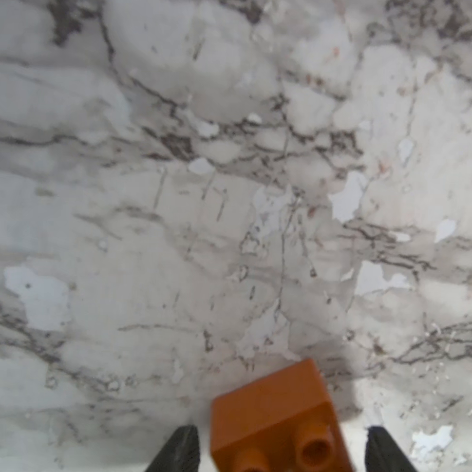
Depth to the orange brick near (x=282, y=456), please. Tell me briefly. 8.0 centimetres.
